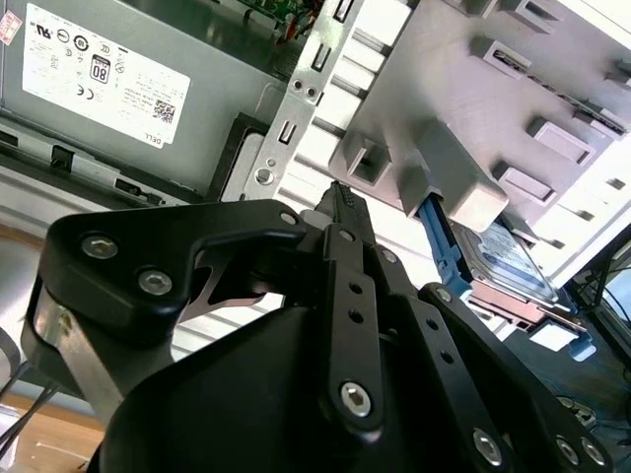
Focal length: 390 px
between the spot at (596, 33) and the spot at (160, 73) which is further from camera the spot at (596, 33)
Is the distance from the camera to the spot at (47, 350) smaller than the distance from the camera to the spot at (94, 19)? Write 1 for yes and 0 for no. 1
Is the spot at (196, 197) further away from the camera than the spot at (434, 175)? Write 1 for yes and 0 for no. 0
distance camera the spot at (19, 97)
Answer in centimeters. A rough figure will do. Spell it out. twenty centimetres
